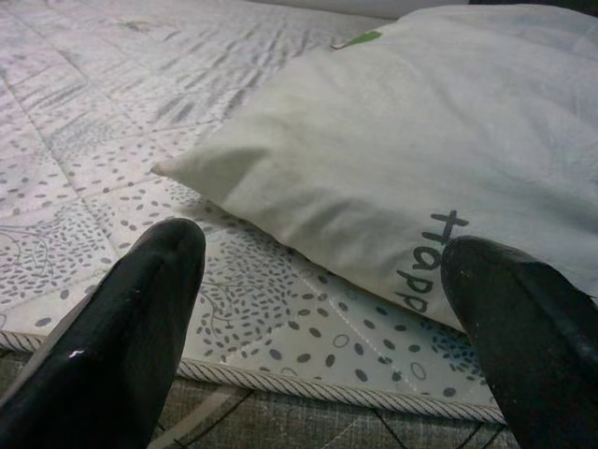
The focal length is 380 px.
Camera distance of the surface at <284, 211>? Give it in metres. 0.26 meters, roughly.
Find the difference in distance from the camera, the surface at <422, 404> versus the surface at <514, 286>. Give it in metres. by 0.14 meters
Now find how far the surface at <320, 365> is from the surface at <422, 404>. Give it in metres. Just about 0.06 meters.
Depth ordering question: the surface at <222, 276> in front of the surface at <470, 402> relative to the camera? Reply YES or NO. NO
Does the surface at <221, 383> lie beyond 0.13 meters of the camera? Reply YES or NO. YES
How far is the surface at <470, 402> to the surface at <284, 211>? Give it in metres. Close to 0.16 meters.
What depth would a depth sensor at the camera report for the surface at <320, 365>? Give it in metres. 0.23 meters or so.
